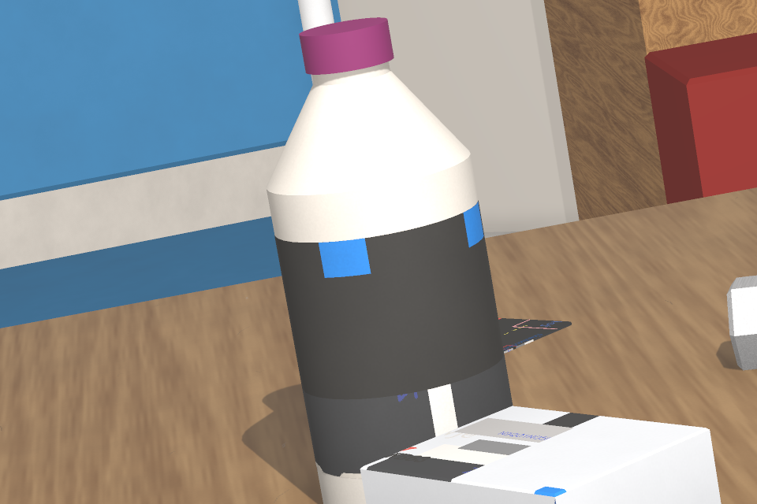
From the camera, how far is point (453, 187) (inches)?
about 39.3 in
What's the depth to the bottle located at (381, 263) (inches)?
about 39.0 in
So how far is point (595, 6) from the bottle located at (381, 263) (inches)?
about 113.9 in
Guess how far point (677, 481) is from the lens. Give it in inches.
about 37.0 in
Can you tell how far point (445, 353) is from the camera (inches)?
about 39.4 in
Guess how far point (290, 224) is from the lens. Give it in inches.
about 39.4 in
